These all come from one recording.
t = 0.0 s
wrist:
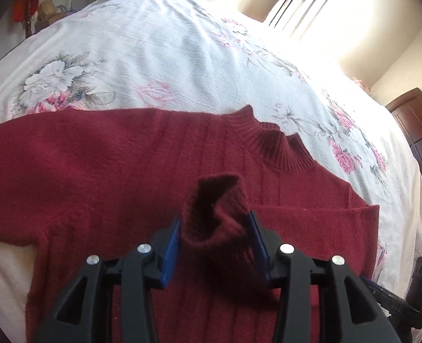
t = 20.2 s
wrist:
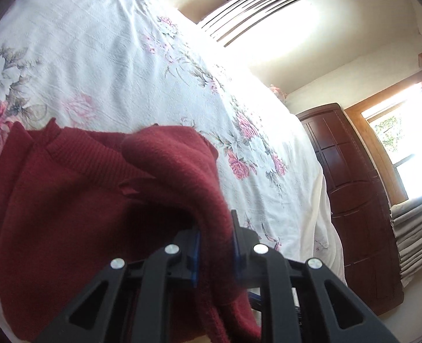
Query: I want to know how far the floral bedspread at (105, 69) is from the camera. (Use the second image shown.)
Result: 29.2 centimetres
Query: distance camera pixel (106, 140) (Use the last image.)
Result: 23.0 centimetres
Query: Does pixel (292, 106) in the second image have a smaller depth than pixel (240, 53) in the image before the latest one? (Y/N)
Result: N
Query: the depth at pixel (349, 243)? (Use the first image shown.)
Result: 20.1 centimetres
